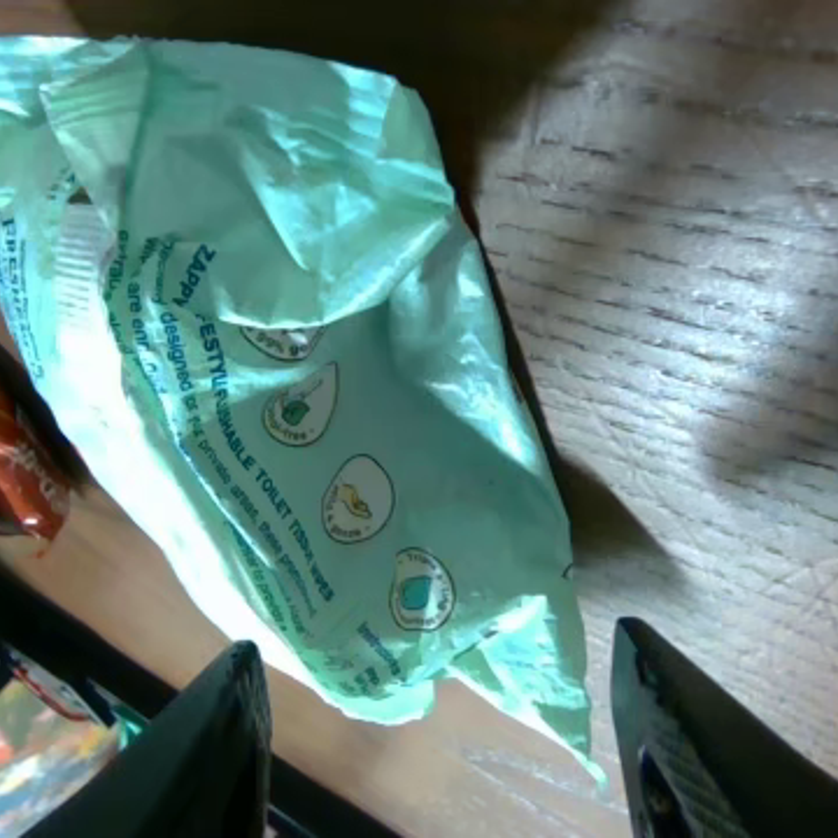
Measured from the fingertips in the gripper frame, the wipes pack lies 1.9 centimeters left, 5.3 centimeters up and 0.7 centimeters forward.
